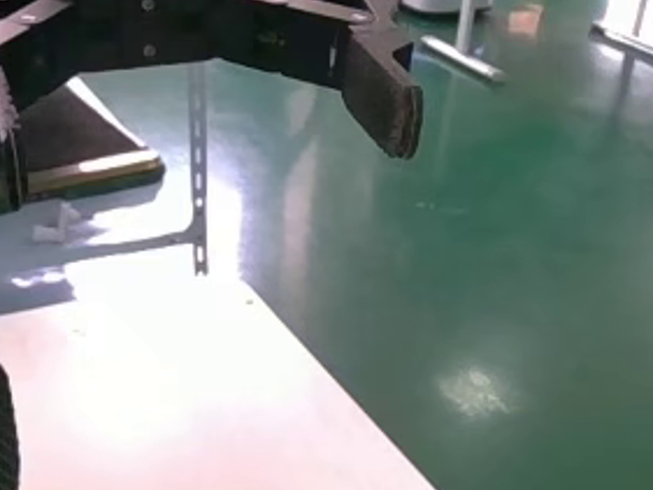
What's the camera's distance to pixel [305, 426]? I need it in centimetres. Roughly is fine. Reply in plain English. The distance between the lens and pixel [305, 426] is 100 centimetres.
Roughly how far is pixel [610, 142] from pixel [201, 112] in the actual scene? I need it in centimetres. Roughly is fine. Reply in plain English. The straight-line distance between pixel [610, 142] and pixel [201, 112] is 208 centimetres.
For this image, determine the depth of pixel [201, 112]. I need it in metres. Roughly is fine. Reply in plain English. In camera coordinates, pixel [201, 112] has a depth of 1.84 metres.
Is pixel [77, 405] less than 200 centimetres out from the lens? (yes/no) yes
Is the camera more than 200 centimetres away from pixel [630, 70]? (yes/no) yes
